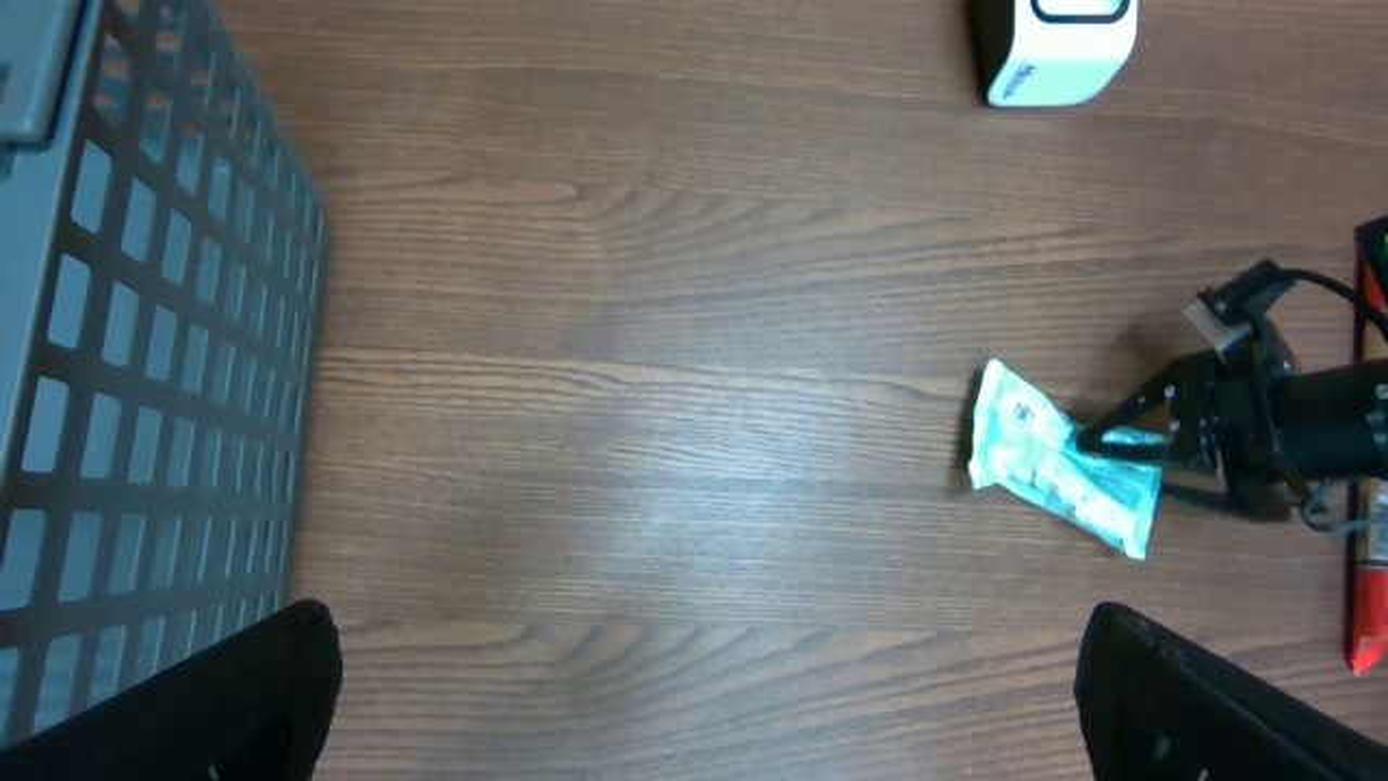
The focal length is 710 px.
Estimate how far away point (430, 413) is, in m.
0.434
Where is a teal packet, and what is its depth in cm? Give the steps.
Position in the image: (1100, 491)
Opposite edges: (975, 419), (1157, 500)
Apparent size = sqrt((1157 - 975)^2 + (500 - 419)^2) = 199 px
Actual size: about 13.0 cm
Distance from the camera = focal length * actual size / apparent size = 710 * 13.0 / 199 = 46.4 cm
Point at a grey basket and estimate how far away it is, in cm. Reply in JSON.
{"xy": [161, 218], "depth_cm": 24.6}
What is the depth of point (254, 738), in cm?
8.1
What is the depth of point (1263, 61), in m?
0.560
